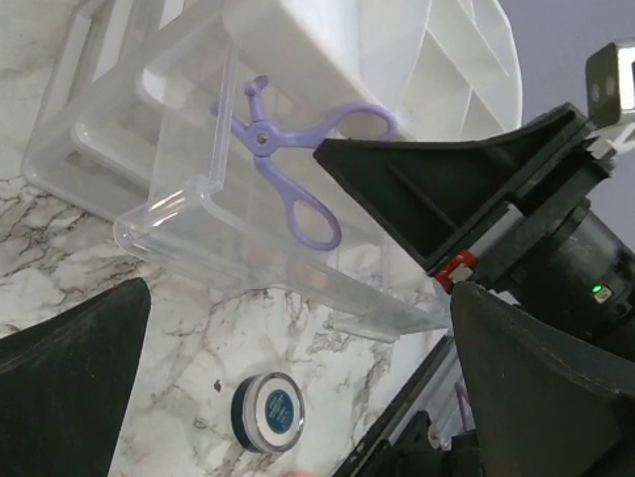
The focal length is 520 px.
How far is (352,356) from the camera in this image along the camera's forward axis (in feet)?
1.886

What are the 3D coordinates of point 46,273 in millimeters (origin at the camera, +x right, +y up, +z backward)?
(-176, -23, -334)

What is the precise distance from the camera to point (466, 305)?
0.135m

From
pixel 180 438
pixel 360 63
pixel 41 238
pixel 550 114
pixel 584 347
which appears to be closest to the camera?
pixel 584 347

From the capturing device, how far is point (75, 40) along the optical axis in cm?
37.7

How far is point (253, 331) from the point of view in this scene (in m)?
0.466

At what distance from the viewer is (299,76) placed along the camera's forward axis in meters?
0.245

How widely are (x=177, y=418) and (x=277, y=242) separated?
19.8 cm

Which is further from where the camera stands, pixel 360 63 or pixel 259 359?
pixel 259 359

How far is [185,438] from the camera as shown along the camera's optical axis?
383mm

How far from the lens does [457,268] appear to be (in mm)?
231

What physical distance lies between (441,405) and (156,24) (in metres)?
0.596

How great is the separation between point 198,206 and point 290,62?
81mm

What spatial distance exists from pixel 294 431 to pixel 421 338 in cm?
32.5

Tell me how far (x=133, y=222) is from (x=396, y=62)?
16.7 cm

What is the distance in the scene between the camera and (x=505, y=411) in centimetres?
10.7

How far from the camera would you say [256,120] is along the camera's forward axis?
0.839ft

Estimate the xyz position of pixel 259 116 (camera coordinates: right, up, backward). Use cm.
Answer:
(-2.9, 6.1, -25.5)

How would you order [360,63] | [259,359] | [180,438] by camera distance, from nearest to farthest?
[360,63] → [180,438] → [259,359]

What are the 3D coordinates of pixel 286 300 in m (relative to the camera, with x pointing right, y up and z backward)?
(-0.031, -0.061, -0.515)

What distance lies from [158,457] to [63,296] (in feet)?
0.427

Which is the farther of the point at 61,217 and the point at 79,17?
the point at 79,17

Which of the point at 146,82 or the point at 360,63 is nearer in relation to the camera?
the point at 146,82
